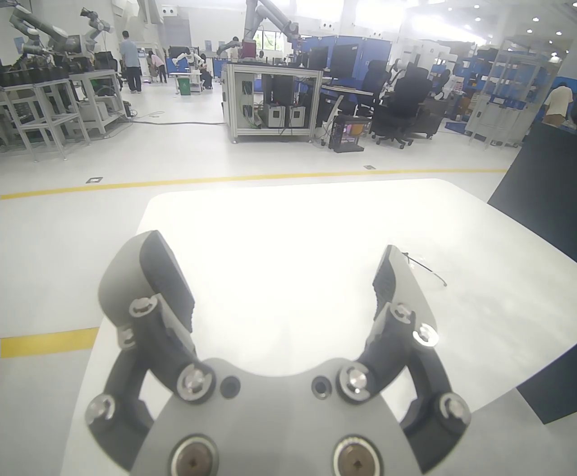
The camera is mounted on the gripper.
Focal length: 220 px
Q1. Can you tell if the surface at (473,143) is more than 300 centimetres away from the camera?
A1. yes

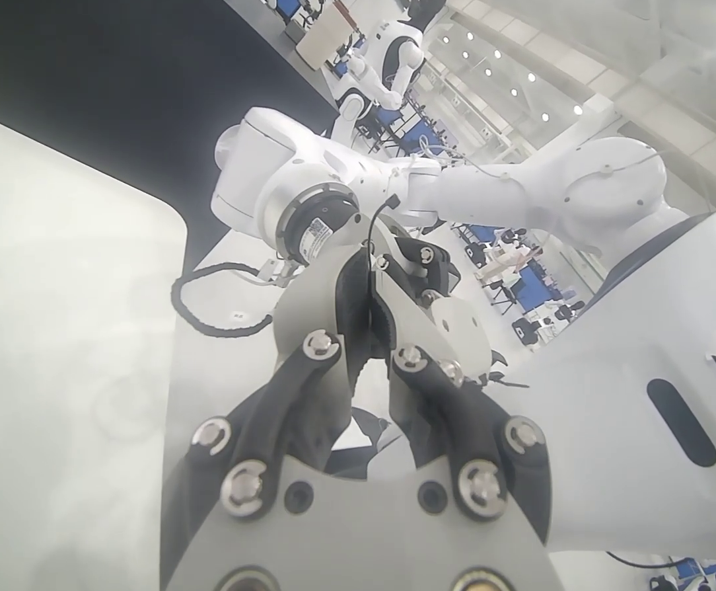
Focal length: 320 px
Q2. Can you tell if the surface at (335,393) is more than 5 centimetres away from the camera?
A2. yes

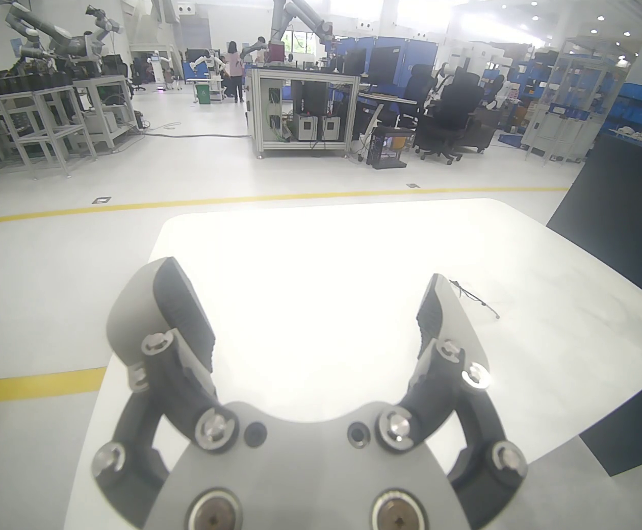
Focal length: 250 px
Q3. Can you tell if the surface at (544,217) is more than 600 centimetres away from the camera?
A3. no

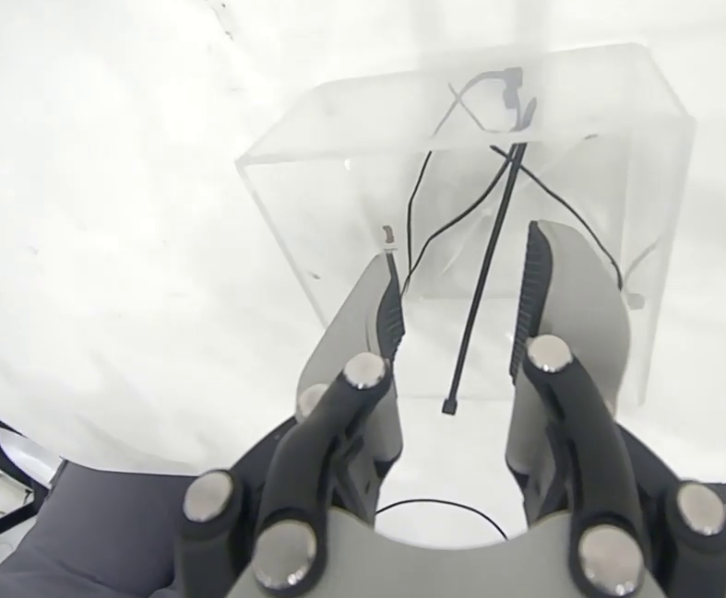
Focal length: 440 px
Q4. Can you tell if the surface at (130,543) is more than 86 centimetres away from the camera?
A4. no

